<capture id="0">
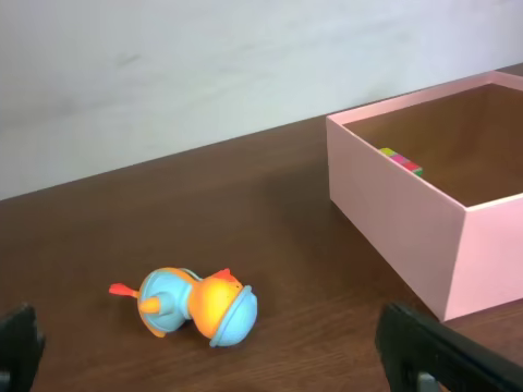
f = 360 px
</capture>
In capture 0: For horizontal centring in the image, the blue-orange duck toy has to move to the right.
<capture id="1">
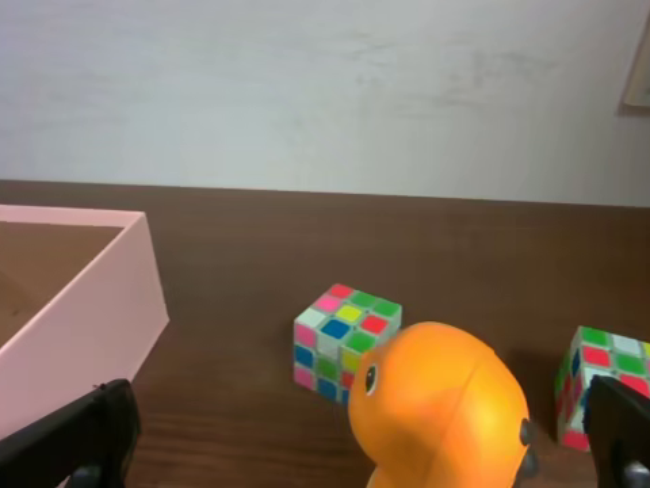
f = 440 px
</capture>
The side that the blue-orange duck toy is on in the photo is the right.
